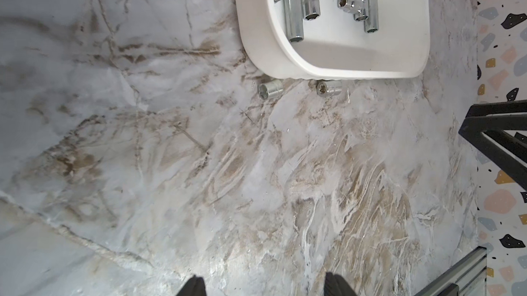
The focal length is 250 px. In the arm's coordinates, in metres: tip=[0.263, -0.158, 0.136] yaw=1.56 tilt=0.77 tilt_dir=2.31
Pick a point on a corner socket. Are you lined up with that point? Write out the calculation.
Corner socket: at (269, 88)
Going straight down, the gripper lands at: (177, 221)
Offset right in the image: about 0.078 m
Offset up in the image: about 0.107 m
Image right, in the arm's axes = (cos(yaw), sin(yaw)) = (cos(1.56), sin(1.56)) = (0.011, 1.000)
Image up, in the arm's axes = (-sin(yaw), cos(yaw)) = (-1.000, 0.011)
Move = offset right * image right + offset up * image up = 0.078 * (0.011, 1.000) + 0.107 * (-1.000, 0.011) = (-0.106, 0.079) m
New position = tip + move = (0.263, -0.158) + (-0.106, 0.079) = (0.157, -0.079) m
Distance to move = sqrt((-0.106)^2 + 0.079^2) = 0.132 m
Lined up (within 0.02 m)? 0.132 >= 0.02, so no
